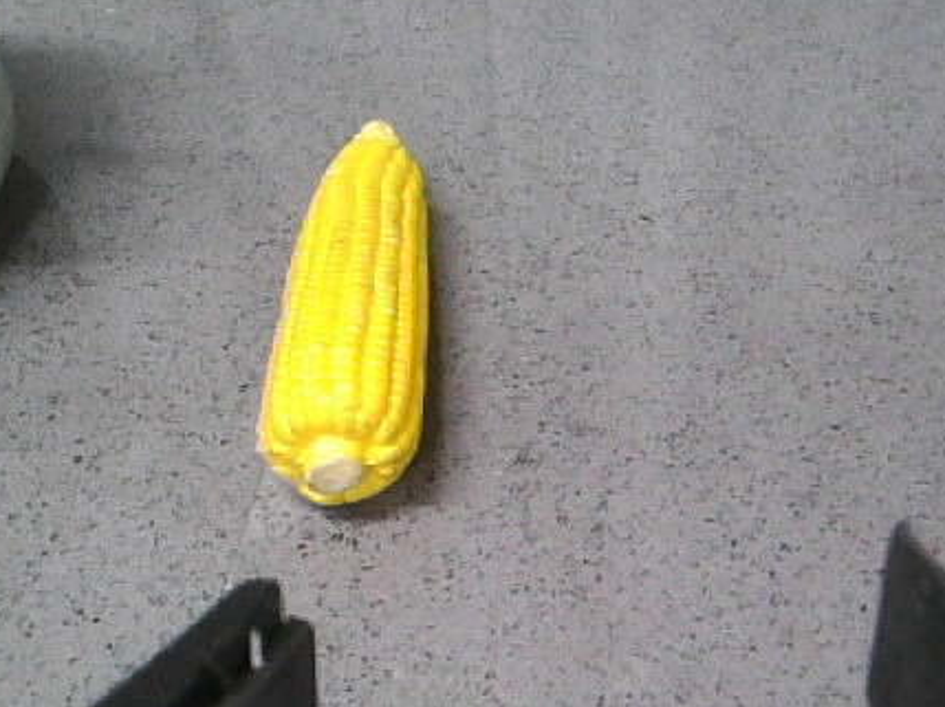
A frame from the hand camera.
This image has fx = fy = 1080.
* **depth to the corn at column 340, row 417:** 310 mm
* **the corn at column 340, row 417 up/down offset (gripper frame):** down 55 mm
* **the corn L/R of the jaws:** left
